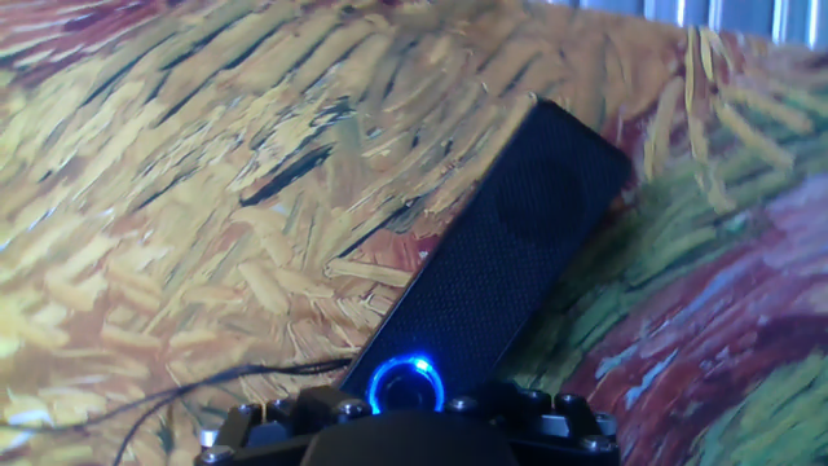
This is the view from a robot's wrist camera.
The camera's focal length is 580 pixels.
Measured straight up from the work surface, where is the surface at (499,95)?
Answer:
0.0 centimeters.
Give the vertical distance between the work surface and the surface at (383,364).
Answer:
5.7 centimeters.
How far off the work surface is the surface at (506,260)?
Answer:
5.7 centimeters.
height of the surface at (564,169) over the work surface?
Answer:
5.8 centimeters.
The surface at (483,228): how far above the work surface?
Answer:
5.8 centimeters.
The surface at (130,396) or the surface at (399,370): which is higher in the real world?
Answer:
The surface at (399,370).
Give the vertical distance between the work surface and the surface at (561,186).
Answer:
5.8 centimeters.
